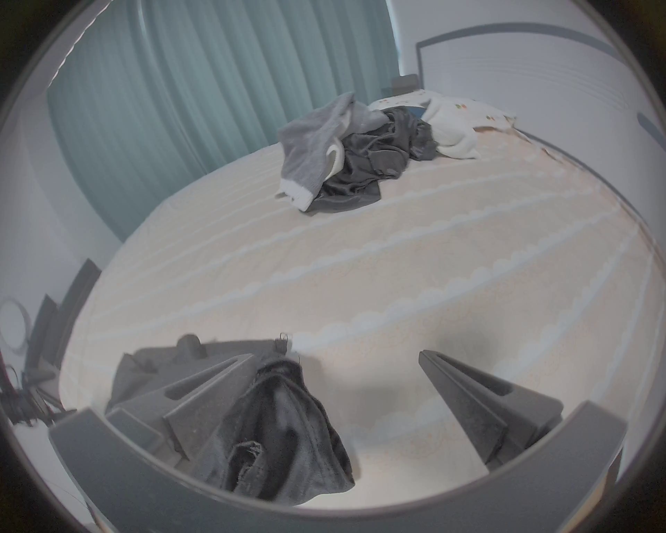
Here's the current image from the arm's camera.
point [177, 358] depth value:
123mm
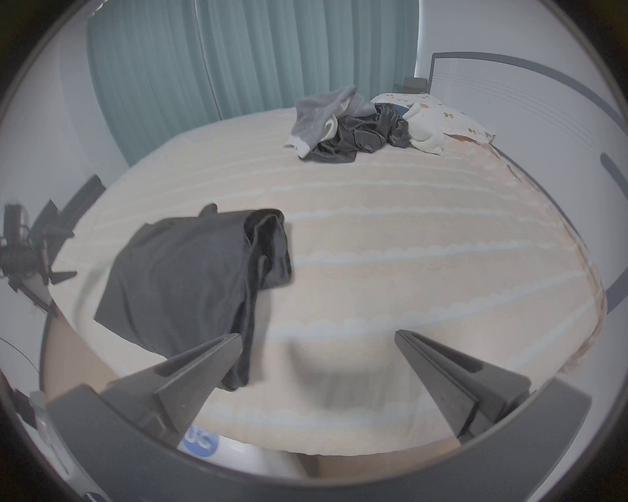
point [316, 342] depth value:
137mm
